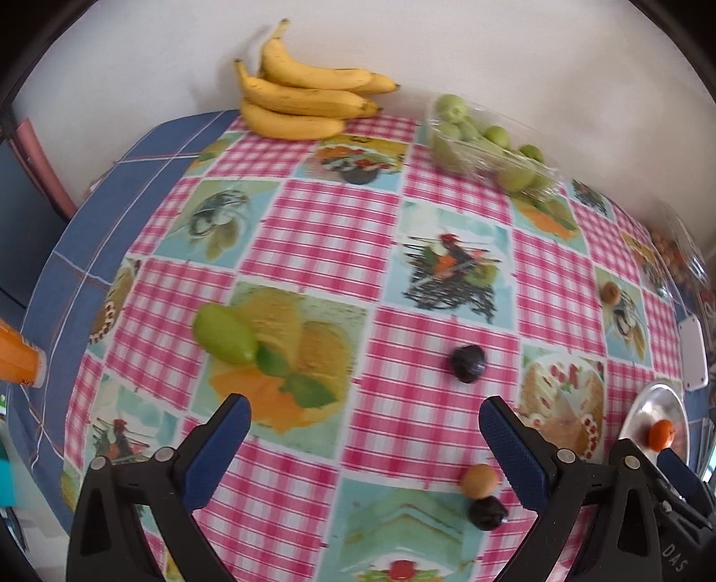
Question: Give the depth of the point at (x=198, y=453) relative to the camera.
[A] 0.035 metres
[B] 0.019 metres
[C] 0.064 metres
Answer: [C] 0.064 metres

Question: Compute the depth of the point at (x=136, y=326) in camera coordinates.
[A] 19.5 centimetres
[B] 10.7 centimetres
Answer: [A] 19.5 centimetres

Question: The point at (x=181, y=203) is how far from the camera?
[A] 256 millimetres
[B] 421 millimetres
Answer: [A] 256 millimetres

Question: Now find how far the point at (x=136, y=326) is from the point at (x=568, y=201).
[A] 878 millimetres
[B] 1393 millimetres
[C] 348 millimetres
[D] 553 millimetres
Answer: [D] 553 millimetres

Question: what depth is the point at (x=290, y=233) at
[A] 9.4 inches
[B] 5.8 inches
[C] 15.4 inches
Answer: [A] 9.4 inches

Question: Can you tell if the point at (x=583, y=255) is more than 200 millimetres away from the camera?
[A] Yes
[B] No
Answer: [A] Yes

